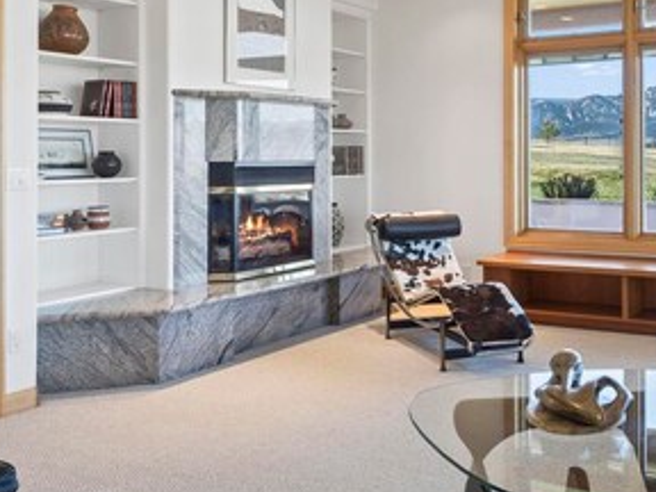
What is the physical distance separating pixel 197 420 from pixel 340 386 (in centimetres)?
82

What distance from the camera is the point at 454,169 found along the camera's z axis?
20.6 feet

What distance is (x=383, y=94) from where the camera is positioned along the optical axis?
6655mm

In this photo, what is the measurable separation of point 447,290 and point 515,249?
1.41 m

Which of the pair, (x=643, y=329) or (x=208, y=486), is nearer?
(x=208, y=486)

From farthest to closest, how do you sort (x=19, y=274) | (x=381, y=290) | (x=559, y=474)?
(x=381, y=290)
(x=19, y=274)
(x=559, y=474)

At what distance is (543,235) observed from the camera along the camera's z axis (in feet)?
19.5

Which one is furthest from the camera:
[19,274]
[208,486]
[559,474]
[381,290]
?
[381,290]

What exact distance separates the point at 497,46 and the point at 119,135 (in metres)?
3.03

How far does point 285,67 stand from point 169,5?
1.07 m

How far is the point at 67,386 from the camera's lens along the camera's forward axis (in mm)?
4332

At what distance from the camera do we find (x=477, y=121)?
6105 mm

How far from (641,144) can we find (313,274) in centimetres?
270

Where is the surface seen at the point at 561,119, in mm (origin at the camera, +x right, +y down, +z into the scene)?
(1919, -1034, 5853)

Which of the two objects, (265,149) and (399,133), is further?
(399,133)

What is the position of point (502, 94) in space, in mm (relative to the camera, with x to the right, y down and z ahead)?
(1439, -1248, 5926)

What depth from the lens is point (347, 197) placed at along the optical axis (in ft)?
22.4

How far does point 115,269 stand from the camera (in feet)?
16.5

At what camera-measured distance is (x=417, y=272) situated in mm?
5233

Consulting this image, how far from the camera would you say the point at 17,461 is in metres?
3.41

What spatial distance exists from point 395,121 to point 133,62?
2591 mm

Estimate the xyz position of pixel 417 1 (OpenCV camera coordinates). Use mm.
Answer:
(794, -2161, 6354)

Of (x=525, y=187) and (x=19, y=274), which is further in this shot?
(x=525, y=187)
